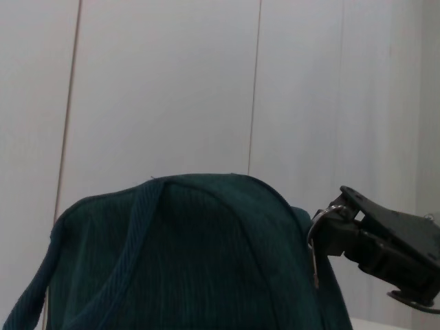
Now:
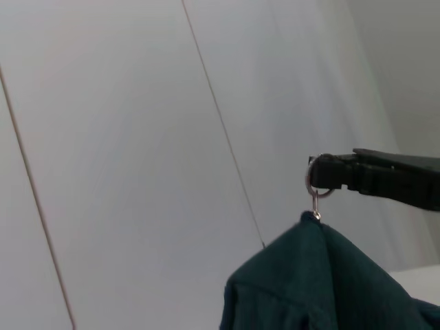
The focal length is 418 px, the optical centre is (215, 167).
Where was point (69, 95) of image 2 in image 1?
[129, 36]
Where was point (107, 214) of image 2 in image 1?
[121, 146]
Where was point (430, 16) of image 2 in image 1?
out of view
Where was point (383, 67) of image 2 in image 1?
[431, 136]
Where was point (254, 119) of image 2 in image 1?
[283, 127]
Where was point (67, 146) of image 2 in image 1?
[111, 77]
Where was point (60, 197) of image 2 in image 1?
[89, 115]
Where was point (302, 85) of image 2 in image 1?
[342, 118]
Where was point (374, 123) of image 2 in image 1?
[399, 183]
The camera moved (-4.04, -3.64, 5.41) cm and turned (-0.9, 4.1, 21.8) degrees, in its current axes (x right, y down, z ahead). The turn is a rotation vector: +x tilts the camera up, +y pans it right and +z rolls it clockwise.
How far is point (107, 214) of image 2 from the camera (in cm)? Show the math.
In image 1: (121, 146)
Lens distortion: small
Corrected for the turn = (121, 146) rotated by (0.9, -4.1, -21.8) degrees = (87, 182)
Disparity in y = 182 - 214 = -32 px
Pixels from centre = 182 - 167 = 15 px
Depth = (focal length * move down - pixels from centre * move ahead) / disparity = (418 * (-3.64) - 15 * 5.41) / (-32) = (-1521.52 - 81.15) / (-32) = -1602.67 / (-32) = 50.1 cm
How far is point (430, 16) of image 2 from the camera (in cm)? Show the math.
In image 1: out of view, so can't triangulate
Estimated depth: about 155.6 cm
